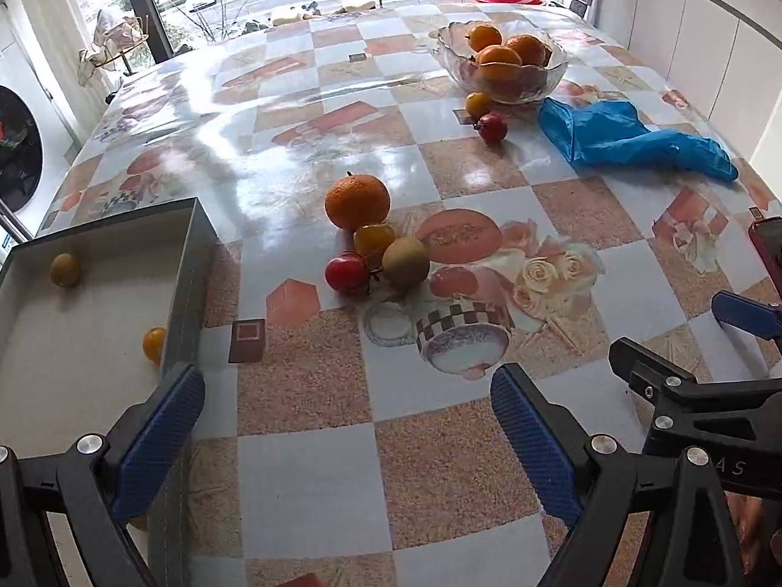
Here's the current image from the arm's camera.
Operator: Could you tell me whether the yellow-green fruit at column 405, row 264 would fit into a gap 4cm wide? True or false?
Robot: true
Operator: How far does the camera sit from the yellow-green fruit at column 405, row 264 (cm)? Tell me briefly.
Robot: Approximately 18.7cm.
